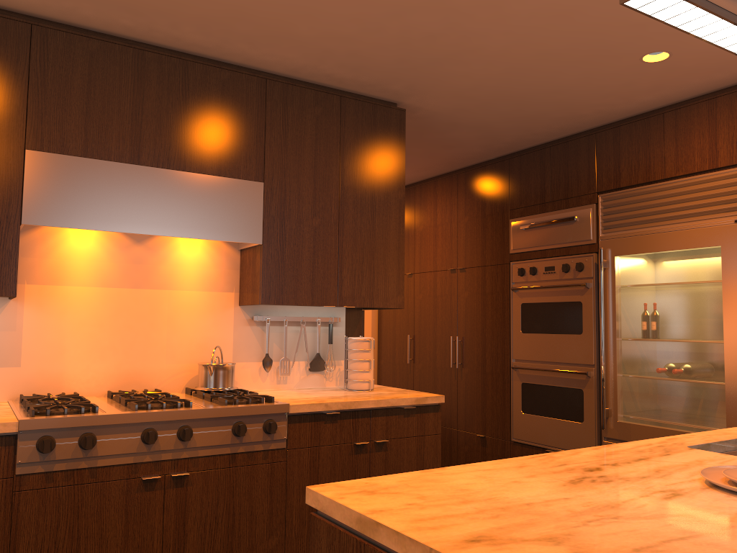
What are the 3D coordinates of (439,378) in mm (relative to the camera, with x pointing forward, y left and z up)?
(5376, -597, -858)

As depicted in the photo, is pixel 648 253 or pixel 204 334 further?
pixel 648 253

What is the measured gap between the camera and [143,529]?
2524 millimetres

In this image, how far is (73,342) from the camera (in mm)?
3021

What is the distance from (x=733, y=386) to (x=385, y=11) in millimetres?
2556

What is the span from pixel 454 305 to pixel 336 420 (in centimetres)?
244

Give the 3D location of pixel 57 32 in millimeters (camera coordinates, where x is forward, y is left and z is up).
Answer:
(2780, 1353, 1064)

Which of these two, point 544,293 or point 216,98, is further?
point 544,293

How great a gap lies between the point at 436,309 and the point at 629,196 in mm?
1993

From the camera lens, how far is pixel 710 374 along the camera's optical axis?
11.3 feet

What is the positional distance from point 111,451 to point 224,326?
106 cm

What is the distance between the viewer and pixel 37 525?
233 cm

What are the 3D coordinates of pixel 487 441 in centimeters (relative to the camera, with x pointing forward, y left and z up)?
(485, -91, -125)

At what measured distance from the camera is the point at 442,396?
10.9ft

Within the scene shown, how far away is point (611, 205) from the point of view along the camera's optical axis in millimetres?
4035

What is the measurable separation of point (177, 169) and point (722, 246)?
2833 millimetres

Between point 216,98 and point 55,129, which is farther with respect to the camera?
point 216,98

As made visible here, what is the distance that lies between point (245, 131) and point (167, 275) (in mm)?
837

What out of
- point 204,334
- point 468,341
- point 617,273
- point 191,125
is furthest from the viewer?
point 468,341

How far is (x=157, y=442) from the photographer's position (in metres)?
2.56

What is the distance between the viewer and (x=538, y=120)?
160 inches

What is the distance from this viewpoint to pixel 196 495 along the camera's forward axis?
2.64 m

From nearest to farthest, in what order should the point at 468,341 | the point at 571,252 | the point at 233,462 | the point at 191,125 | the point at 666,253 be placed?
the point at 233,462, the point at 191,125, the point at 666,253, the point at 571,252, the point at 468,341
